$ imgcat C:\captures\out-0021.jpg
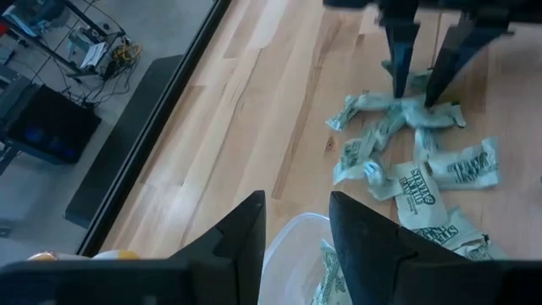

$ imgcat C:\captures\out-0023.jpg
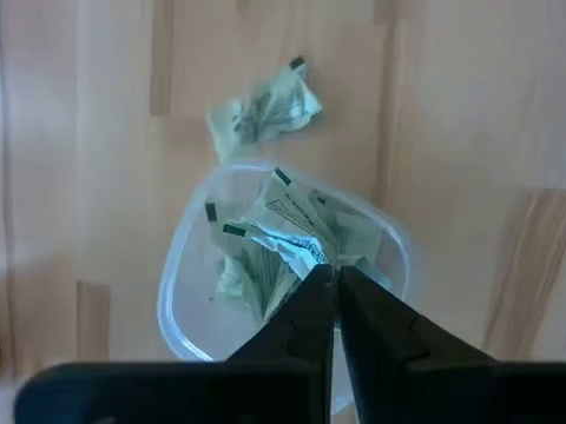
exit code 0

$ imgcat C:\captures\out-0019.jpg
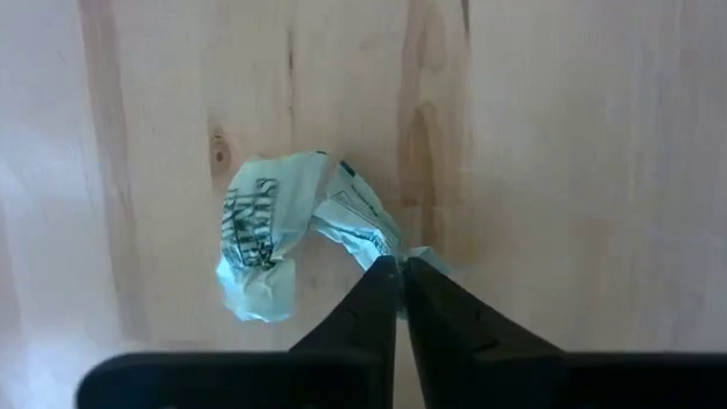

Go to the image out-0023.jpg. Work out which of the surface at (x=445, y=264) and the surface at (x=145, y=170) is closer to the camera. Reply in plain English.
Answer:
The surface at (x=445, y=264), by the look of it.
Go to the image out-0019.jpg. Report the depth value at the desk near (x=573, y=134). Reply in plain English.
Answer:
It's roughly 0.111 m from the lens.
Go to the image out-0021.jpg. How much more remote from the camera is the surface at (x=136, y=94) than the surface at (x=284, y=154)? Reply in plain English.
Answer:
The surface at (x=136, y=94) sits 2.027 m further back.
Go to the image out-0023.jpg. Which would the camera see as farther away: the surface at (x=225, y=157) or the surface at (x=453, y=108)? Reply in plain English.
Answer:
The surface at (x=225, y=157), it's more distant.
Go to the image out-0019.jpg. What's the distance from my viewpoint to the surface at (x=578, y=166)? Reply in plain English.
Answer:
Looks like 0.112 m.
